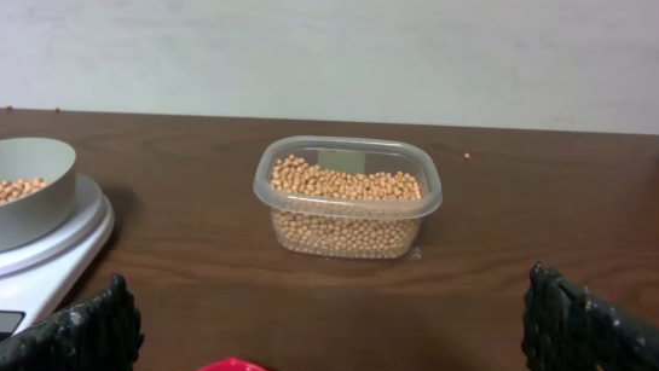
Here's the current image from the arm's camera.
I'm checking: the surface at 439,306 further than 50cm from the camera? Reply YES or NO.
NO
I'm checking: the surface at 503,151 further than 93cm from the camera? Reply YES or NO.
NO
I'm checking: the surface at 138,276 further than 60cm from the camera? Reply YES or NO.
NO
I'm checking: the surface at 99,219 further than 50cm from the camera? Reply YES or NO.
NO
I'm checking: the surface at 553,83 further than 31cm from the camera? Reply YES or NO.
YES
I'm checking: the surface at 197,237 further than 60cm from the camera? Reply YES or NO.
NO
